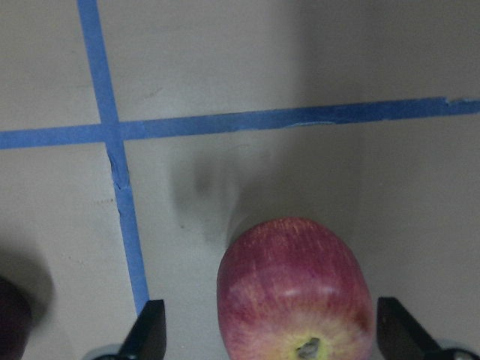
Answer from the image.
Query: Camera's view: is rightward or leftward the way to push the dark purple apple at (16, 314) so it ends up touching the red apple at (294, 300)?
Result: rightward
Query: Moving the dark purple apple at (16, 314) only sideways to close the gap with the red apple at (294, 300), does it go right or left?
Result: right
